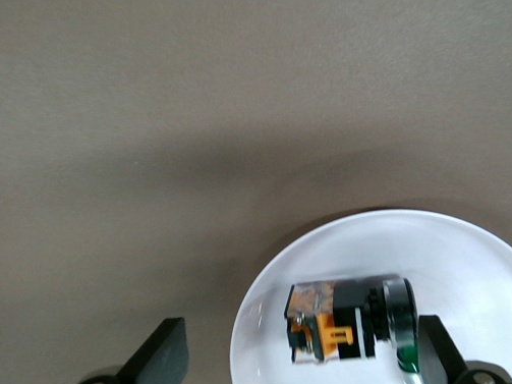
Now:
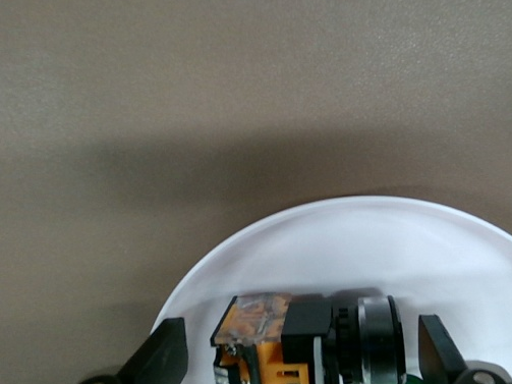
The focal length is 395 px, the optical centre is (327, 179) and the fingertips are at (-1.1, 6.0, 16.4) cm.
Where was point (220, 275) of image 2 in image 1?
[281, 271]
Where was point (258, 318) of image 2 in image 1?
[312, 298]
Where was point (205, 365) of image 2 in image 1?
[273, 335]
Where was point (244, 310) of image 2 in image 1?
[302, 294]
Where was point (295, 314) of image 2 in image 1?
[340, 294]
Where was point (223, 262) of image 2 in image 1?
[284, 261]
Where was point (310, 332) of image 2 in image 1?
[352, 305]
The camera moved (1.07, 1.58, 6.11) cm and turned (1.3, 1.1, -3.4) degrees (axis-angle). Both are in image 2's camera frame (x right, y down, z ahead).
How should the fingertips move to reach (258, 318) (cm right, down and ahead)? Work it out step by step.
Match in image 1: (312, 298)
Lens distortion: small
Without the rotation = (312, 298) rotated by (-1.3, -1.1, 3.4) degrees = (297, 307)
Disparity in x = 297 - 258 = 39 px
Pixels from centre = 297 - 327 = -30 px
Depth = (focal length * move right - pixels from centre * move ahead) / disparity = (395 * 1.07 - (-30) * 6.11) / 39 = (422.65 - (-183.3)) / 39 = 605.95 / 39 = 15.5 cm
Right of the camera = (x - centre x) * depth / focal length = (258 - 327) * 15.5 / 395 = -2.7 cm
Down from the camera = (y - centre y) * depth / focal length = (318 - 179) * 15.5 / 395 = 5.5 cm
Offset = (right, down, depth) - fingertips = (-2.7, 5.5, 15.5) - (-1.1, 6.0, 16.4) = (-1.6, -0.5, -0.9) cm
Is that point where the fingertips would close? yes
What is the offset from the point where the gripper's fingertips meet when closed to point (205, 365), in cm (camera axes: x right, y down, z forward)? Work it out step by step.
Match in image 1: (273, 335)
Lens distortion: small
Without the rotation = (273, 335) rotated by (-1.3, -1.1, 3.4) degrees = (255, 342)
Disparity in x = 255 - 205 = 50 px
Pixels from centre = 255 - 327 = -72 px
Depth = (focal length * move right - pixels from centre * move ahead) / disparity = (395 * 1.07 - (-72) * 6.11) / 50 = (422.65 - (-439.92)) / 50 = 862.57 / 50 = 17.3 cm
Right of the camera = (x - centre x) * depth / focal length = (205 - 327) * 17.3 / 395 = -5.3 cm
Down from the camera = (y - centre y) * depth / focal length = (365 - 179) * 17.3 / 395 = 8.1 cm
Offset = (right, down, depth) - fingertips = (-5.3, 8.1, 17.3) - (-1.1, 6.0, 16.4) = (-4.2, 2.1, 0.9) cm
Is that point where the fingertips would close? no
